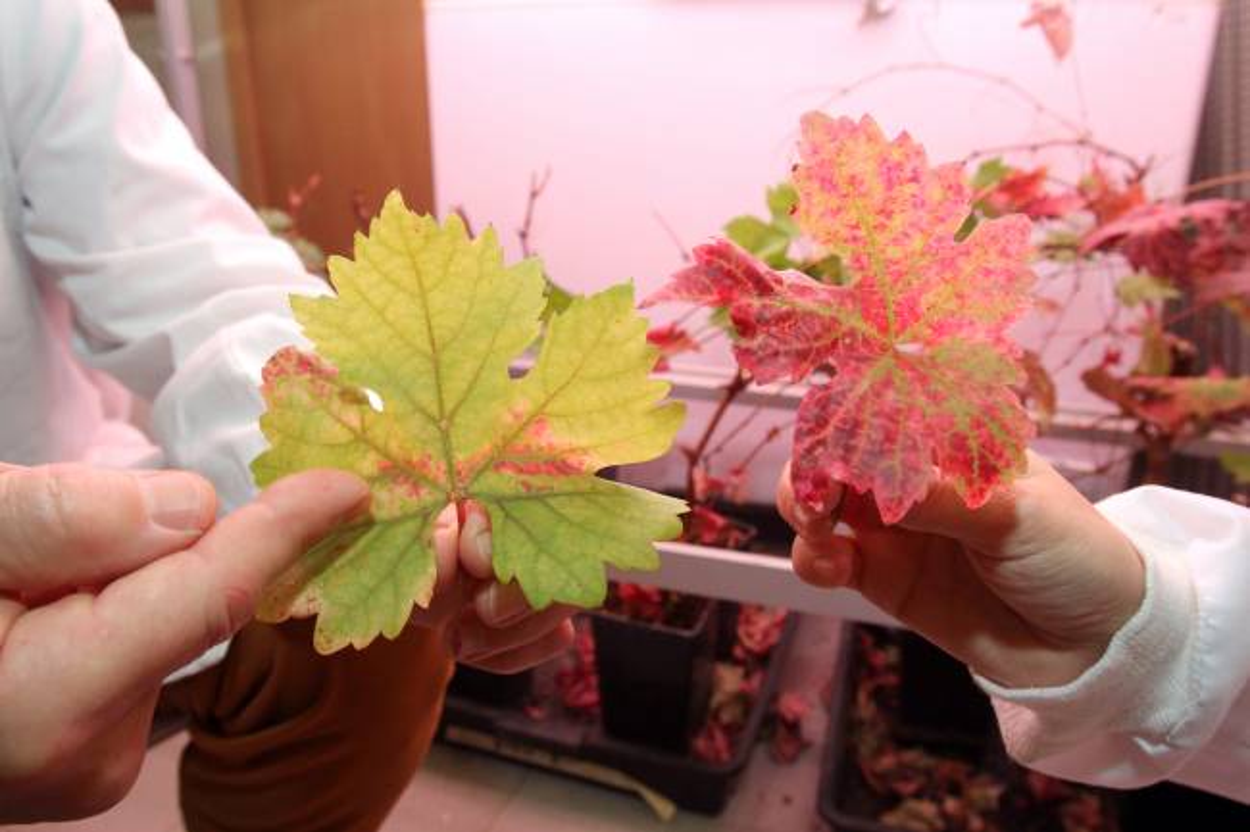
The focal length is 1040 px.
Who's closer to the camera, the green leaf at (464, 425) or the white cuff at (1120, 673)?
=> the green leaf
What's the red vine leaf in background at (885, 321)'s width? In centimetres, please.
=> 12.4 cm
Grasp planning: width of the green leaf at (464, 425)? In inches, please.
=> 4.8 in
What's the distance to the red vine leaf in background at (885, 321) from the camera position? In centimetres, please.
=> 31.3 cm
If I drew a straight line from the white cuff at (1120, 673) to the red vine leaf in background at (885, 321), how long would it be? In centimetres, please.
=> 18.0 cm
